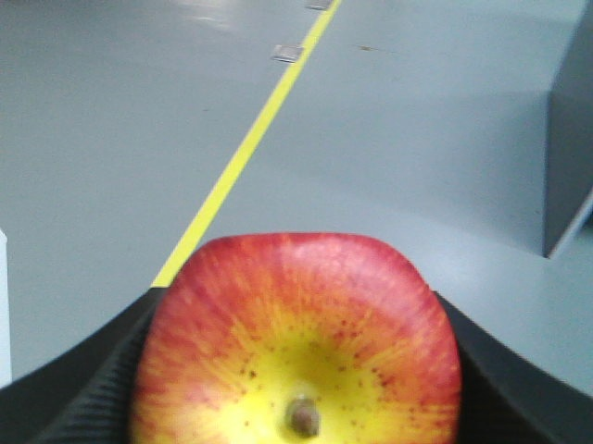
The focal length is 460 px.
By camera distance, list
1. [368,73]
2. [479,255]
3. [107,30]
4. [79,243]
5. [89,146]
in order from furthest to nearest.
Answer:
[107,30] > [368,73] > [89,146] > [79,243] > [479,255]

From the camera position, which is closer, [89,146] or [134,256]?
[134,256]

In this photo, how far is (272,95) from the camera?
182.2 centimetres

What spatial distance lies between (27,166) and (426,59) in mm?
1582

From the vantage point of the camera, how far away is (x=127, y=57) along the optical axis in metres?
2.053

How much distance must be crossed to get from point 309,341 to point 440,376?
0.090 feet

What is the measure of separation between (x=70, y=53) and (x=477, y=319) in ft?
6.601

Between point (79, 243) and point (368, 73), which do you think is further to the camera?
point (368, 73)

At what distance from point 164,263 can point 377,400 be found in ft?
4.362

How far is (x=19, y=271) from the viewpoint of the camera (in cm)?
135.8

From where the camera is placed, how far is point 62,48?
2135 millimetres

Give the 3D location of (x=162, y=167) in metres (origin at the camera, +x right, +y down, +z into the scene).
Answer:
(-0.463, -0.136, 1.600)

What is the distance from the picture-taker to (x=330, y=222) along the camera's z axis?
140.7 cm

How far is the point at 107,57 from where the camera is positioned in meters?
2.064

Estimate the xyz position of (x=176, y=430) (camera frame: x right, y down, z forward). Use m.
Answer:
(-0.022, 0.042, 0.087)

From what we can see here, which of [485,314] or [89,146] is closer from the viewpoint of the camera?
[485,314]

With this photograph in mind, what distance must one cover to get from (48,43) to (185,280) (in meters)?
2.488

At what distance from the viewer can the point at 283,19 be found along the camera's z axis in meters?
2.180

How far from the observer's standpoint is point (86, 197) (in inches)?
60.31

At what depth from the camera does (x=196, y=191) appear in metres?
1.519

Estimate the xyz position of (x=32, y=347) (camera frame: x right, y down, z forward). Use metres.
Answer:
(-0.684, 0.367, 1.207)

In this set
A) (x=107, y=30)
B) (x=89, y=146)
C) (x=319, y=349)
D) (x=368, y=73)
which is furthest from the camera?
(x=107, y=30)

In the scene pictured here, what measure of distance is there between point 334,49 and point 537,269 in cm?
123.3
